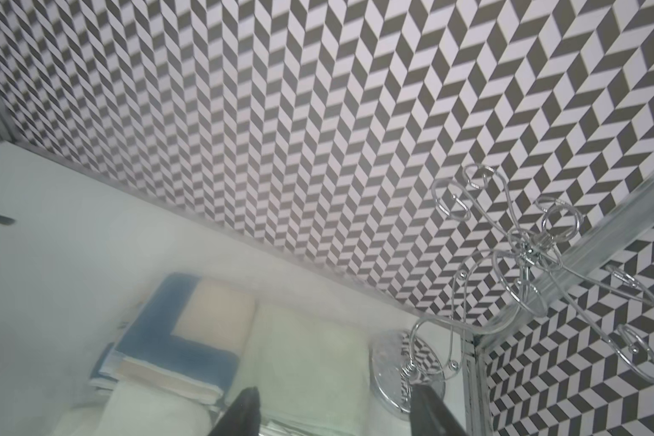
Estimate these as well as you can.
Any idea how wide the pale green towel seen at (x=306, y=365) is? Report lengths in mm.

~212 mm.

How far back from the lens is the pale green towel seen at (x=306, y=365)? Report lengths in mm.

~476 mm.

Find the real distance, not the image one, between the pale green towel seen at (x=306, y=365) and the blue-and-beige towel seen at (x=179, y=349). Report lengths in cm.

~20.2 cm.

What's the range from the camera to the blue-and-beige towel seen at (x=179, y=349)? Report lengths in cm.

~43.1 cm.

